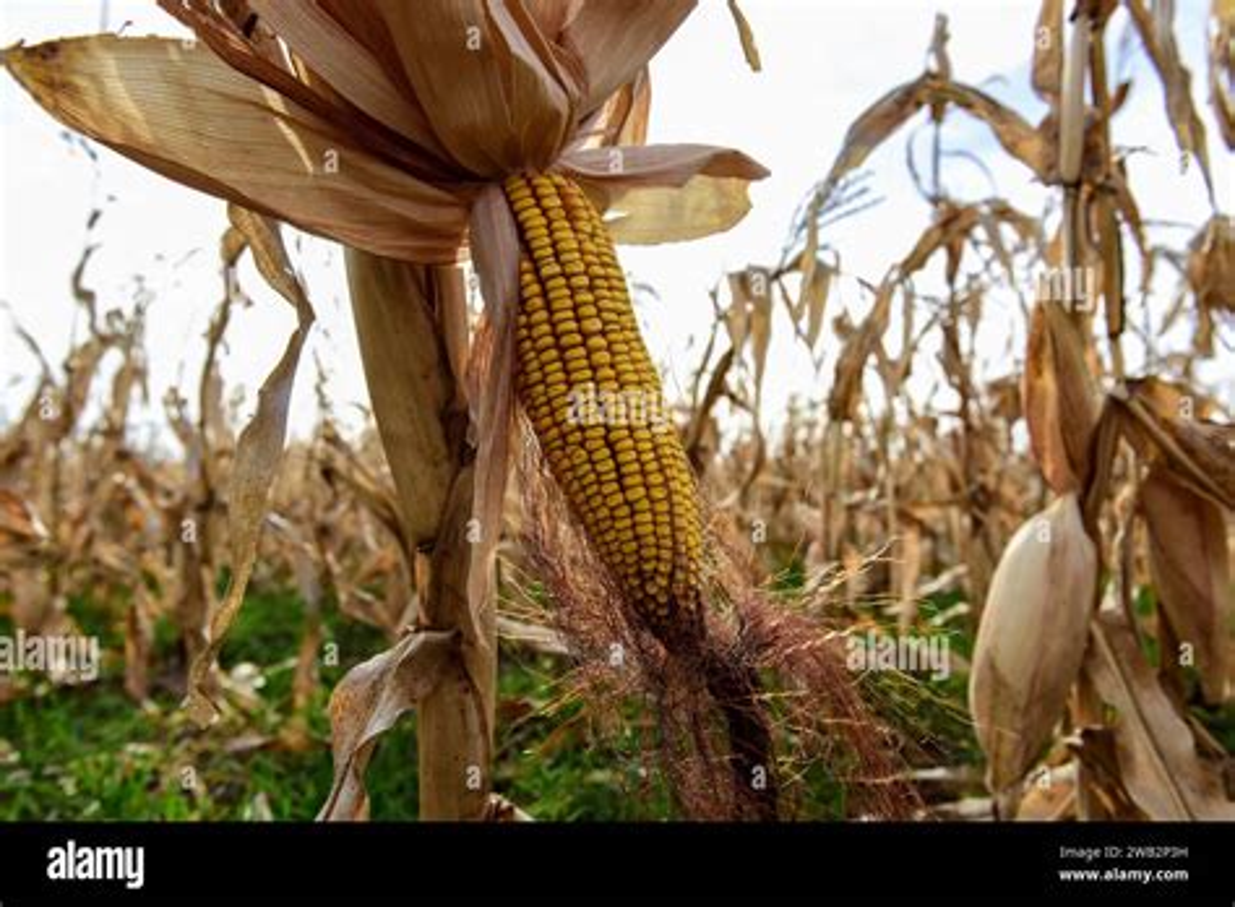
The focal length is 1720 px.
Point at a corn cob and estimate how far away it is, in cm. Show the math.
Position in the image: (610, 374)
Edges: (532, 181), (673, 629)
Size in pixels = sqrt((673 - 532)^2 + (629 - 181)^2) = 470 px
True size ≈ 19.1 cm
Depth = focal length * true size / size in pixels = 1720 * 19.1 / 470 = 69.9 cm
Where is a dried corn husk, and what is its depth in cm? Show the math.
Position in the image: (1033, 639)
Edges: (996, 793), (1064, 496)
Size in pixels = sqrt((1064 - 996)^2 + (793 - 496)^2) = 305 px
True size ≈ 19.2 cm
Depth = focal length * true size / size in pixels = 1720 * 19.2 / 305 = 108.3 cm
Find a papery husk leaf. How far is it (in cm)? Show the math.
Position in the image: (256, 452)
Edges: (204, 723), (277, 228)
Size in pixels = sqrt((277 - 204)^2 + (723 - 228)^2) = 500 px
True size ≈ 22.1 cm
Depth = focal length * true size / size in pixels = 1720 * 22.1 / 500 = 76.0 cm
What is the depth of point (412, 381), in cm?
75.2
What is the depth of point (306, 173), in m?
0.732
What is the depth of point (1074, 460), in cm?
113.8
